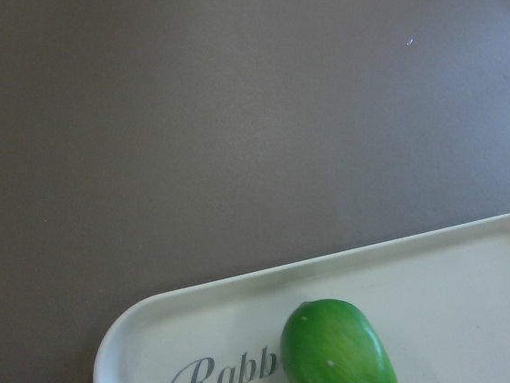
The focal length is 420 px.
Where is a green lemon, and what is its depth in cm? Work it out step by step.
Position in the image: (335, 359)
Endpoints: (281, 352), (385, 352)
Size in the image = 385 - 281 = 104 px
Actual size ~ 5.0 cm
Distance = focal length * actual size / size in the image = 420 * 5.0 / 104 = 20.2 cm
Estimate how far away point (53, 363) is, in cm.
20.1
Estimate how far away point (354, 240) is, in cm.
27.1
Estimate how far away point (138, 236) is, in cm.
23.5
